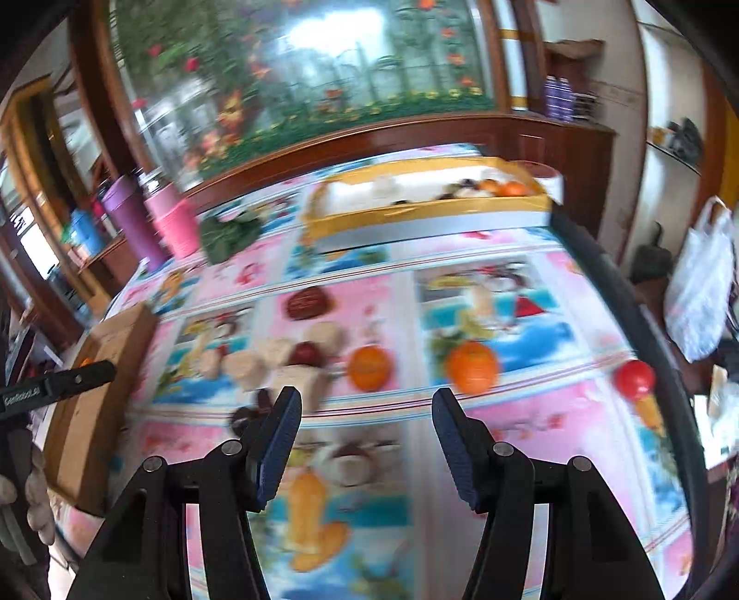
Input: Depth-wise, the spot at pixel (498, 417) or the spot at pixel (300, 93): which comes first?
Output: spot at pixel (498, 417)
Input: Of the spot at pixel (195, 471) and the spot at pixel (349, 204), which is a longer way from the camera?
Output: spot at pixel (349, 204)
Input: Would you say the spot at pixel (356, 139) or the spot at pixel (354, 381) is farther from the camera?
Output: spot at pixel (356, 139)
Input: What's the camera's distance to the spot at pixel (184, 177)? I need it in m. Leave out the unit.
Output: 1.165
